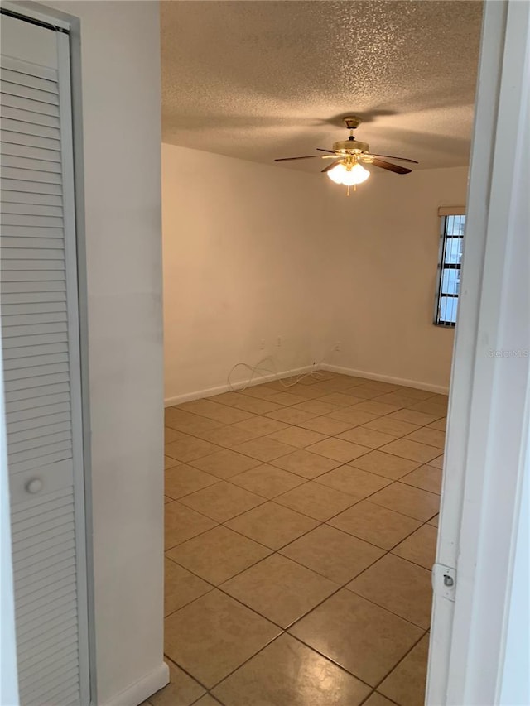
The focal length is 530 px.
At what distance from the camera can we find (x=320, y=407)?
5.15 meters

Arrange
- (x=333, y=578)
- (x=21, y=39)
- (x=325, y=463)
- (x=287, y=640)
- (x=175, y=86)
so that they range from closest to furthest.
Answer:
(x=21, y=39) → (x=287, y=640) → (x=333, y=578) → (x=175, y=86) → (x=325, y=463)

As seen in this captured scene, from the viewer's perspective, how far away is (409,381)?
237 inches

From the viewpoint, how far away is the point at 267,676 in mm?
1889

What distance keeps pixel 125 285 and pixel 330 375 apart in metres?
5.13

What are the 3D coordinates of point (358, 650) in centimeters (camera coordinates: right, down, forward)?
(35, 113, 203)

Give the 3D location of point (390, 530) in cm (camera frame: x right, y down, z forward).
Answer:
(68, 97, 291)

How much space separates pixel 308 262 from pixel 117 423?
197 inches

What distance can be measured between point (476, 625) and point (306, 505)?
252cm

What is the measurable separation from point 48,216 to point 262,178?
4.49 meters

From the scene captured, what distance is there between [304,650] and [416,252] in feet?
15.0

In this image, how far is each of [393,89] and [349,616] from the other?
2.67m

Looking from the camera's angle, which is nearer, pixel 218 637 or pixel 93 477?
pixel 93 477

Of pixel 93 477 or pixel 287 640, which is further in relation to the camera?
pixel 287 640

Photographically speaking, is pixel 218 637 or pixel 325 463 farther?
pixel 325 463

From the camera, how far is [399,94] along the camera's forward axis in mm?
3025

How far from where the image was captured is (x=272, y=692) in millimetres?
1822

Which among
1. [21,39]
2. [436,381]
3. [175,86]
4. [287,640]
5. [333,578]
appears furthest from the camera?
[436,381]

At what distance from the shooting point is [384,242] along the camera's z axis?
5992mm

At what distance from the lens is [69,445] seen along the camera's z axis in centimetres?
147

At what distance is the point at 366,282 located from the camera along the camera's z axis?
6223mm

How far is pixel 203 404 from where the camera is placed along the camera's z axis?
16.8 feet

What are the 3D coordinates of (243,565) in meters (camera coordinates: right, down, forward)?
(-0.10, 1.02, 2.55)
